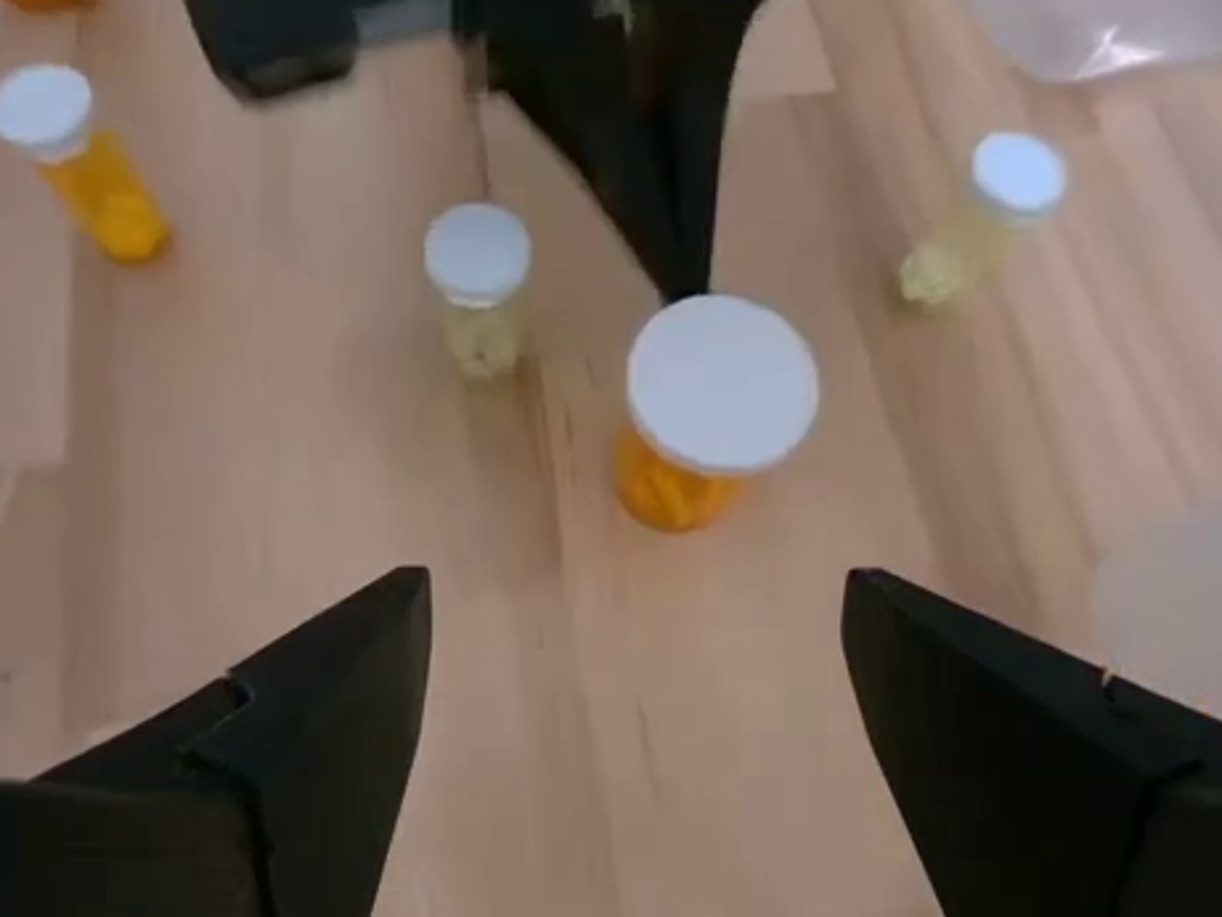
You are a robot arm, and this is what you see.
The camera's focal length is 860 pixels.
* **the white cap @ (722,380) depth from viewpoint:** 20 cm.
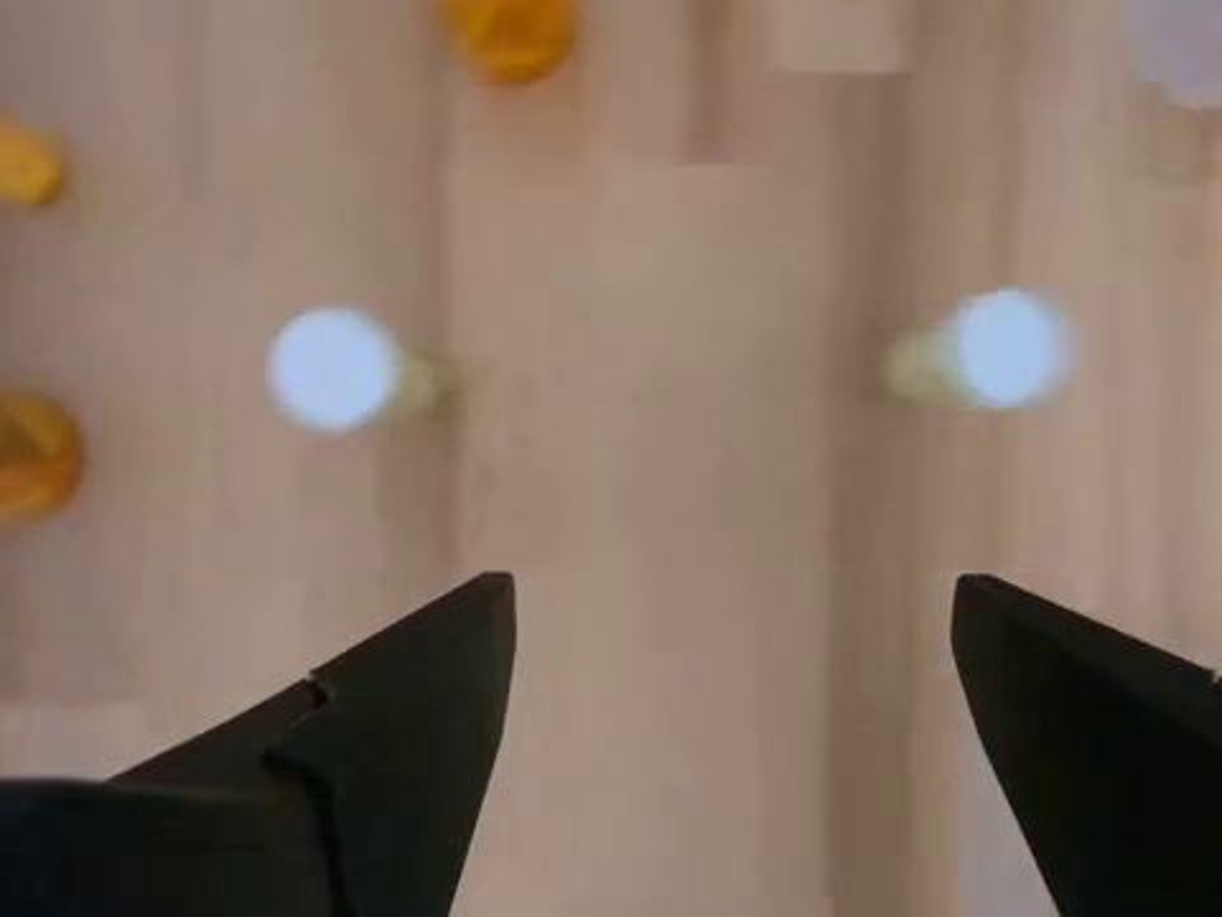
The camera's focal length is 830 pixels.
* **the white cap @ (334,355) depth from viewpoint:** 18 cm.
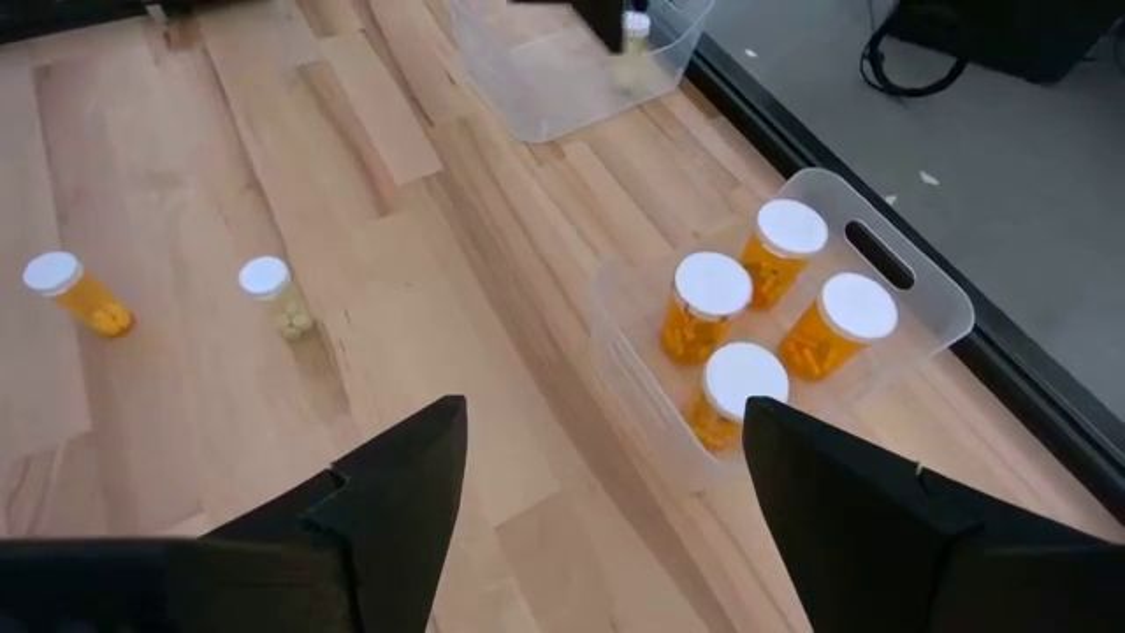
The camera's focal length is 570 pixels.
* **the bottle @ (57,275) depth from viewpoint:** 32 cm.
